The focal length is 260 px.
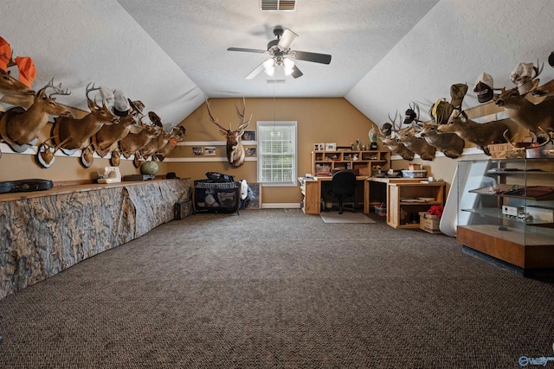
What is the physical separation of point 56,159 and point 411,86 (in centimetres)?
562

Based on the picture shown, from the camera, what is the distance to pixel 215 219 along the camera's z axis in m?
5.43

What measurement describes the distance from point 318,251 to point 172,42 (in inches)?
144

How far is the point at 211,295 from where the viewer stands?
2117 millimetres

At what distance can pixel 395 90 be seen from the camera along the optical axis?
489 centimetres

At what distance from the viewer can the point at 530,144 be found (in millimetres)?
2947

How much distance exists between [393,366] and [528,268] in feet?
6.86

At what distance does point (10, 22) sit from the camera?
235 cm

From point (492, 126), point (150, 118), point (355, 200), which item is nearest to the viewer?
point (492, 126)

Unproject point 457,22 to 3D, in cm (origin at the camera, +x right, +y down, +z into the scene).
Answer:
(206, -186, 292)

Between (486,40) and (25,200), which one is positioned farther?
(486,40)

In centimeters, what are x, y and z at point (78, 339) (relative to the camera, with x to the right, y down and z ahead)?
(-122, 95, 157)

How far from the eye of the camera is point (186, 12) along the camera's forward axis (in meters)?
3.09

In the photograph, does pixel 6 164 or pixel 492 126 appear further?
pixel 492 126

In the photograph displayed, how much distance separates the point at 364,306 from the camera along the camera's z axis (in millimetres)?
1915

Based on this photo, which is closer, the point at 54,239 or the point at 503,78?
the point at 54,239

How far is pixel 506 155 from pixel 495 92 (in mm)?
1149

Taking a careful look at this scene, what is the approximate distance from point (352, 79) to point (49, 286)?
18.8 ft

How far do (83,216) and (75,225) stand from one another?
15 cm

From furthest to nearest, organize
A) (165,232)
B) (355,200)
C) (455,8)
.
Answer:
(355,200) > (165,232) > (455,8)

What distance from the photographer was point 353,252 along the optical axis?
3.17 meters

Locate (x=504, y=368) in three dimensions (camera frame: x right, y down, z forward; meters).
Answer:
(1.16, 0.94, 1.31)

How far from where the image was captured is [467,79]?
352 centimetres
